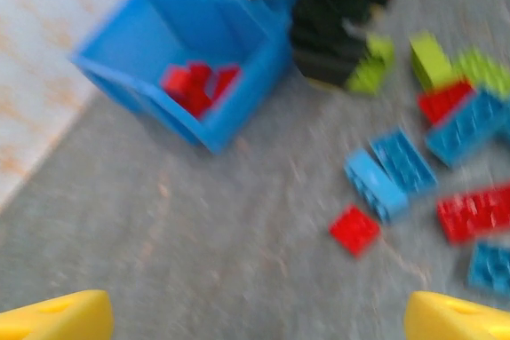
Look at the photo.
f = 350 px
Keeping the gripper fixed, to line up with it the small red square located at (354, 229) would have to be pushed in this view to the left.
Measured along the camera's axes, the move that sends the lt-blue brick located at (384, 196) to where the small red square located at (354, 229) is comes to 0.02 m to the left, 0.03 m down and 0.01 m forward.
